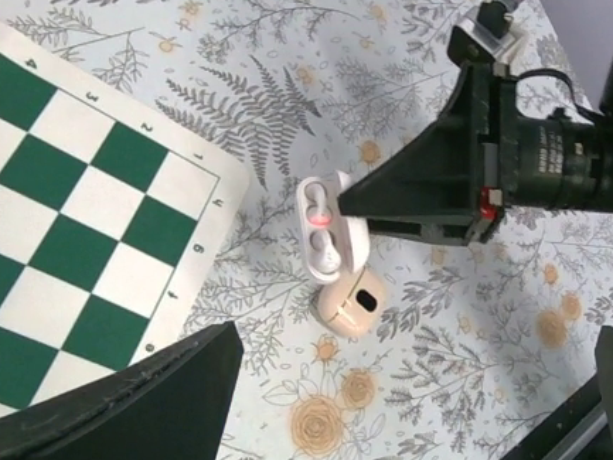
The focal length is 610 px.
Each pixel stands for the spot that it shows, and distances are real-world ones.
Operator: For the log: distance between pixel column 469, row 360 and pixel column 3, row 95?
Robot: I get 38.0 cm.
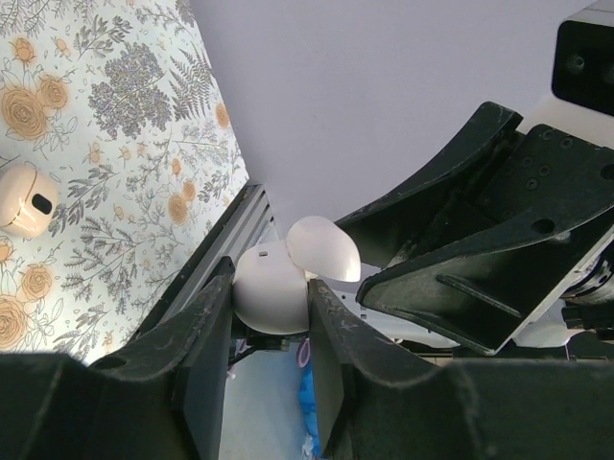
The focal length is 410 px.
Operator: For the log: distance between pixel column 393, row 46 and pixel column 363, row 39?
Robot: I get 4.7 cm.
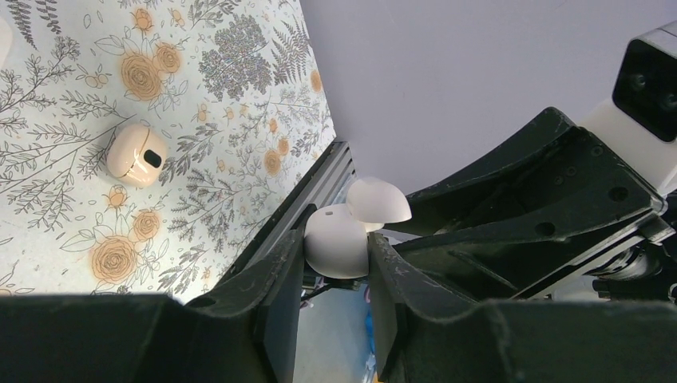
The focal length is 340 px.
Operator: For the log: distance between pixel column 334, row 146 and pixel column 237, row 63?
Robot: I get 31.6 cm.
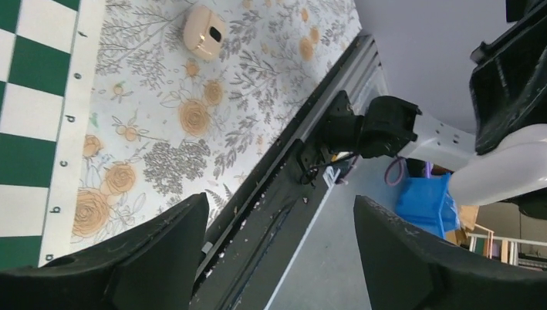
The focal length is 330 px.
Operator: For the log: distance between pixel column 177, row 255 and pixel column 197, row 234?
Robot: I get 2.5 cm.
